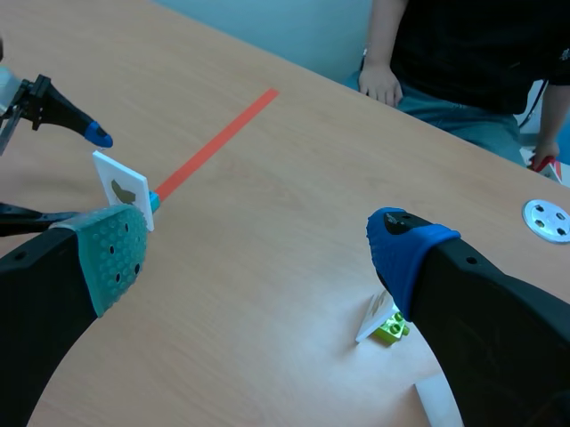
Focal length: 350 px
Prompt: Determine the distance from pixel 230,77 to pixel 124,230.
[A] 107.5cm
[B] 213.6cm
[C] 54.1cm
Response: C

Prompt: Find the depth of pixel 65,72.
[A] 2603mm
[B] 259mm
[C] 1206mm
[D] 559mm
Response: D

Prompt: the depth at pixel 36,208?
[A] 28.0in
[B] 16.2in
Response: B

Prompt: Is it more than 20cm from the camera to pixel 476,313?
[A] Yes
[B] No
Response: B

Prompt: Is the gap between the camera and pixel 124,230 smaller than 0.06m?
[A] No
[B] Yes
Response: A

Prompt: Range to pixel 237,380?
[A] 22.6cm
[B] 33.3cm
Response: B

